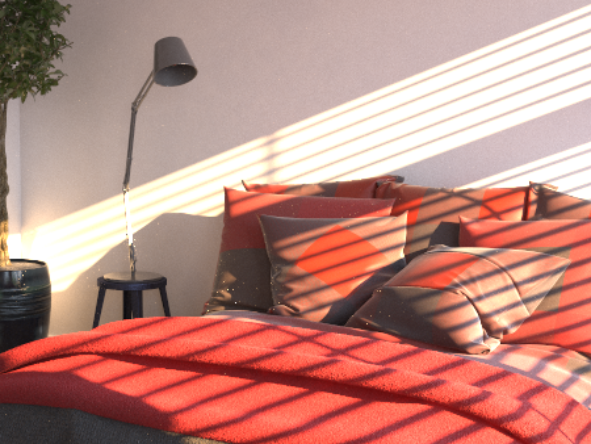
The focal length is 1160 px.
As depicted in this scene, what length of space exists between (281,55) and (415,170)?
0.84 metres

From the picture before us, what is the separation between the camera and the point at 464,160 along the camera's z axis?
16.6 feet

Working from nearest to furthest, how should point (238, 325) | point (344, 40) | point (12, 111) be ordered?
point (238, 325), point (344, 40), point (12, 111)

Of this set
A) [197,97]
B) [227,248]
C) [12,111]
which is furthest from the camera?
[12,111]

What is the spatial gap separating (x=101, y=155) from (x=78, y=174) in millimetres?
180

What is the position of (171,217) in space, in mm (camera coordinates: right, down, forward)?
(-617, -22, 5779)

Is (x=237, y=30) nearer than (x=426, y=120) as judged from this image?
No

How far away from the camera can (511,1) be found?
4.91 metres

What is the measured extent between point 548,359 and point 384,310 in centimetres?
60

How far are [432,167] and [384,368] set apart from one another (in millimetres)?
2099

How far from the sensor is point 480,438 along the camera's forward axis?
2965mm

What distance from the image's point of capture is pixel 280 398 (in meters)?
3.25

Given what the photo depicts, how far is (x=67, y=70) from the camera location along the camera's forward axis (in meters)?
5.98

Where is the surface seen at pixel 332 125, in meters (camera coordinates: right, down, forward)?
(0.17, -0.44, 5.33)

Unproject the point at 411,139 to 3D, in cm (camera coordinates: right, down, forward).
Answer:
(51, -36, 517)

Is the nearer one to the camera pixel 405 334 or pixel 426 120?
pixel 405 334

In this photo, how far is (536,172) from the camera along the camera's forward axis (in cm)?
493

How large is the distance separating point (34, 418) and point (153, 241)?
251 centimetres

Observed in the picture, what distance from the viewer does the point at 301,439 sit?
3011mm

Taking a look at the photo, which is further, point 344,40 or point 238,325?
point 344,40

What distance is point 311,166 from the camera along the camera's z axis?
540 cm

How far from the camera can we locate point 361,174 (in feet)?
17.4

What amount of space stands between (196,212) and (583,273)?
7.15 ft
